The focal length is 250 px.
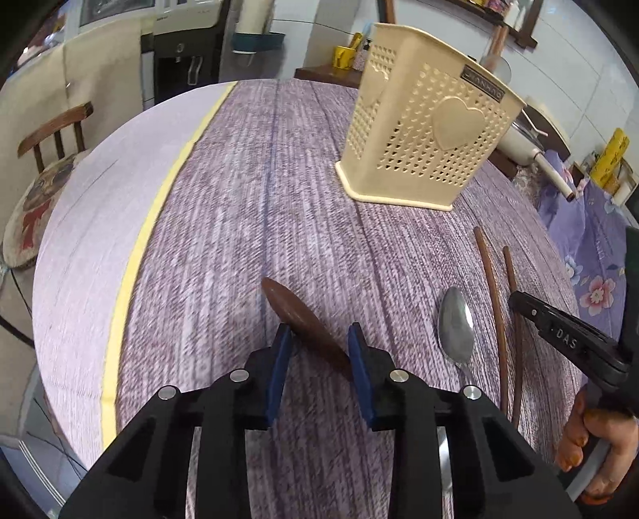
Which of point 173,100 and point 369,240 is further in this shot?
point 173,100

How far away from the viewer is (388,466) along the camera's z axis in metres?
0.096

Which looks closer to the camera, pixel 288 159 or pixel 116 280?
pixel 116 280

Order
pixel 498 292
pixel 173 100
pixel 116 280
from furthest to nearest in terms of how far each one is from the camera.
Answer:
pixel 173 100
pixel 498 292
pixel 116 280

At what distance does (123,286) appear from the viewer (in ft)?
0.388

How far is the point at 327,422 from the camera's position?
10.7cm

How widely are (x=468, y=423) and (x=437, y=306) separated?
0.121 meters

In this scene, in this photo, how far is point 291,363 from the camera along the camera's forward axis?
0.121m

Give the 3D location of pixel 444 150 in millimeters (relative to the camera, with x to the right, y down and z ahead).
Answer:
(106, -100, 172)

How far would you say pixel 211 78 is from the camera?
0.510 meters

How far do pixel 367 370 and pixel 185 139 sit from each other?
0.934ft

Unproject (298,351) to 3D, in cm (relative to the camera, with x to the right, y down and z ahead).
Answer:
(-1.1, 4.5, 12.6)

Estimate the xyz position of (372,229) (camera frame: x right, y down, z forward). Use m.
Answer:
(0.042, -0.031, 0.193)

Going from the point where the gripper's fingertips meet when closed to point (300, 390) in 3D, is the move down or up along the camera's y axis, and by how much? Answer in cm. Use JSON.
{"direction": "down", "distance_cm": 2.8}

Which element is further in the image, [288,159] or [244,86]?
[244,86]

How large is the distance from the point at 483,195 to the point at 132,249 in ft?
1.419

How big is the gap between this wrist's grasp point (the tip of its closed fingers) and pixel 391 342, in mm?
46

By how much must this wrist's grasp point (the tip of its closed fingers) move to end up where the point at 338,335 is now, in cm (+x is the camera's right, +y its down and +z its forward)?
(1.0, 0.4, 0.5)

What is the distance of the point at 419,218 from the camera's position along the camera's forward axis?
21.9 cm

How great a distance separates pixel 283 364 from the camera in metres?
0.096

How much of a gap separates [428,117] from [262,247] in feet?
0.506

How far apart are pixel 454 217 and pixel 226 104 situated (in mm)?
356

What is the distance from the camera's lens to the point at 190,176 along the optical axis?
0.185 m

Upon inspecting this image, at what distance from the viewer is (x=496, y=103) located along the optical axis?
0.127 meters

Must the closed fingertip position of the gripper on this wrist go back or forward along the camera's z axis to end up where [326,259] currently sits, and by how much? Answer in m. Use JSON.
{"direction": "forward", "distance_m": 0.035}

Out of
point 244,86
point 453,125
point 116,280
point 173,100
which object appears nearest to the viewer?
point 116,280

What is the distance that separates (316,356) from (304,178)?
15.6 cm
